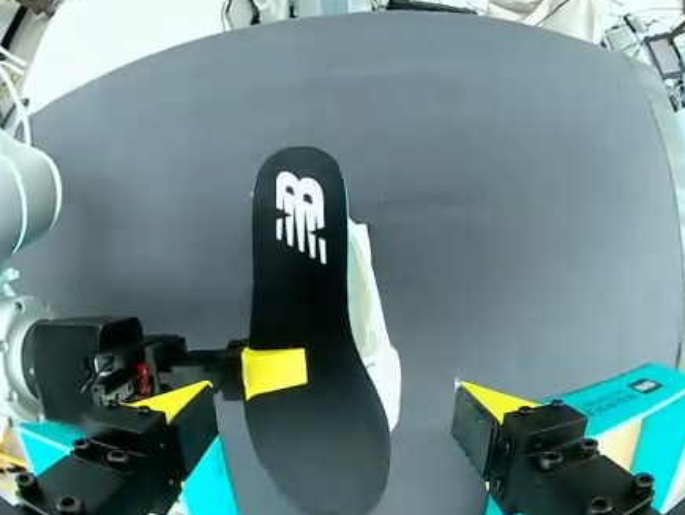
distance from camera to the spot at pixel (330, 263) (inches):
7.7
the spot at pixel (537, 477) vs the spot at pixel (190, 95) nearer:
spot at pixel (537, 477)
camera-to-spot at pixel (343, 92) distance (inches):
17.6
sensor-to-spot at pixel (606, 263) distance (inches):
16.5
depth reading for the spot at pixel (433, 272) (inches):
16.9
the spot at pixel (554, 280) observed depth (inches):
16.6
